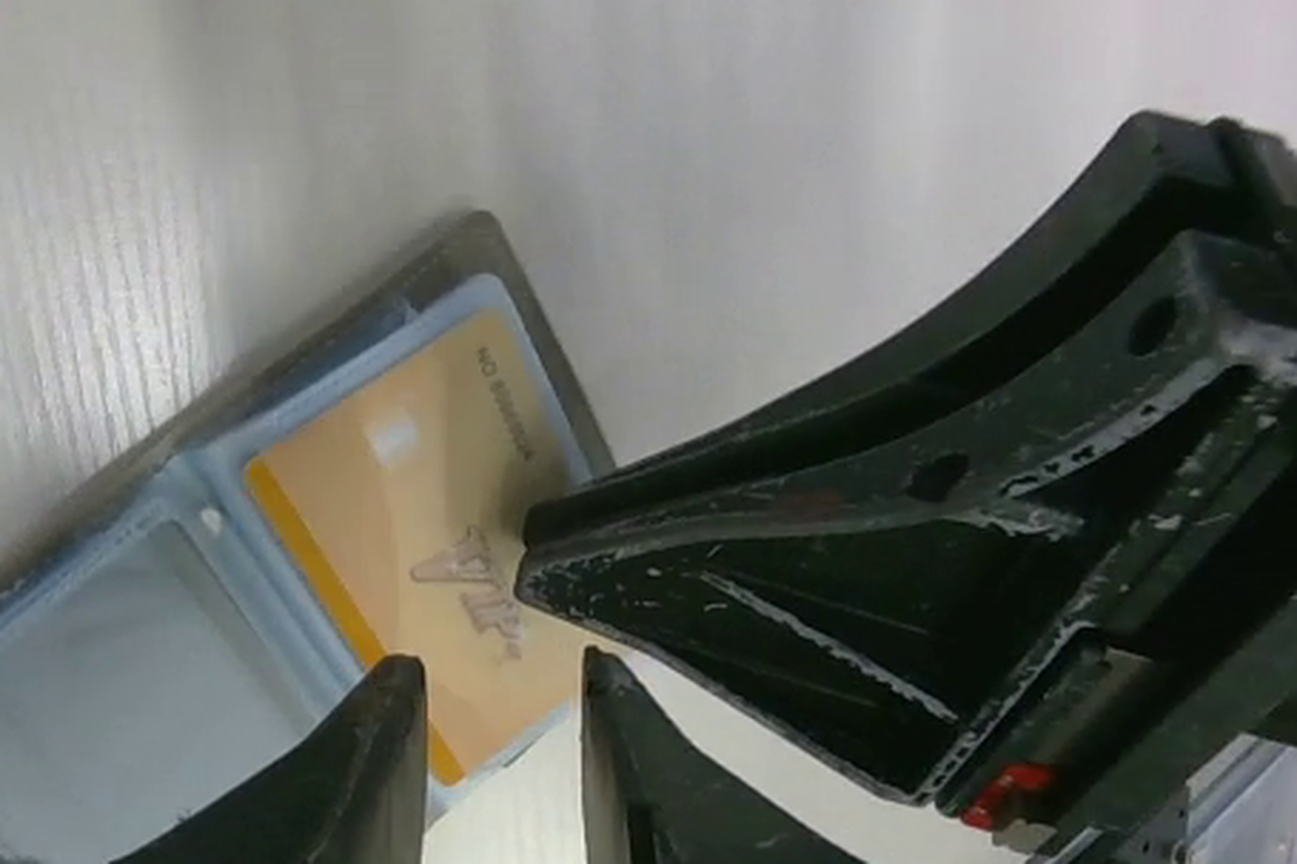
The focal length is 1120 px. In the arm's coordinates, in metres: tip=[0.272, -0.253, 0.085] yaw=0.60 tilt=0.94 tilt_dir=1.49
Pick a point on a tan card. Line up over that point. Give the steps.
Tan card: pixel (400, 494)
Spot straight below the gripper: (276, 598)
Error right in the picture ≈ 0.025 m
Error up in the picture ≈ 0.016 m
Picture right, in the arm's axes = (cos(yaw), sin(yaw)) = (cos(0.60), sin(0.60)) = (0.825, 0.565)
Picture up, in the arm's axes = (-sin(yaw), cos(yaw)) = (-0.565, 0.825)
Move = error right × picture right + error up × picture up = 0.025 × (0.825, 0.565) + 0.016 × (-0.565, 0.825) = (0.012, 0.027) m
Target = tip + move = (0.272, -0.253) + (0.012, 0.027) = (0.284, -0.226) m
Distance to move = √(0.012² + 0.027²) = 0.030 m
Lined up before the move (within 0.02 m)? 0.030 ≥ 0.02, so no
